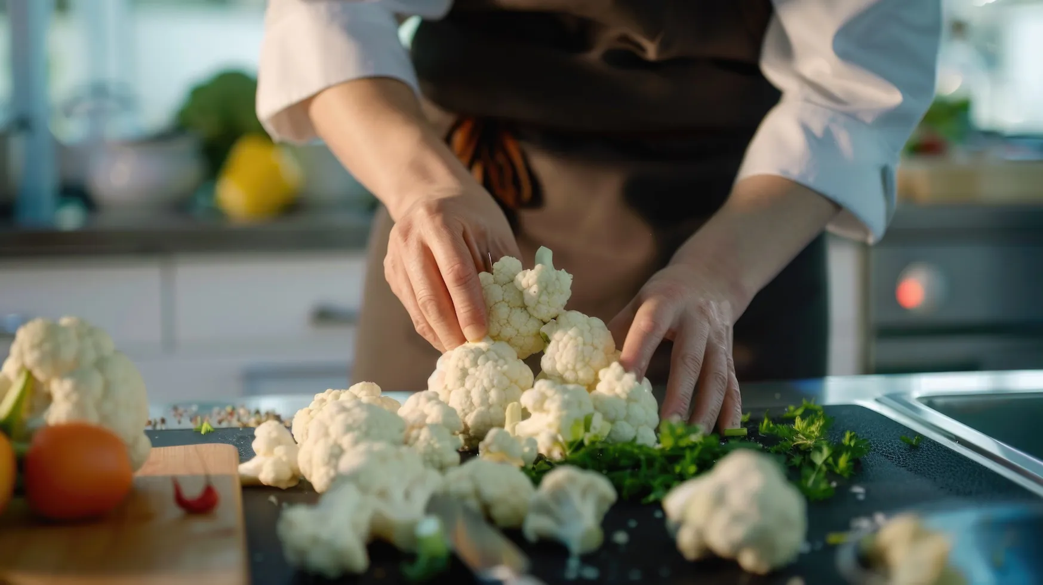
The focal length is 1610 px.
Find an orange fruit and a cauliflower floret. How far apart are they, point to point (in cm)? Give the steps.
Orange fruit: pixel (76, 472), depth: about 90.4 cm
Cauliflower floret: pixel (740, 513), depth: about 85.3 cm
Gap in the image plane: about 36.6 cm
Depth gap = 90.4 - 85.3 = 5.1 cm
Distance = sqrt(gap in the image plane^2 + depth gap^2) = sqrt(36.6^2 + 5.1^2) = 37.0 cm
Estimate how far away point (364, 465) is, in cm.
91.6
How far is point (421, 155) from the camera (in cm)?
120.0
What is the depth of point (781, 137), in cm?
127.1
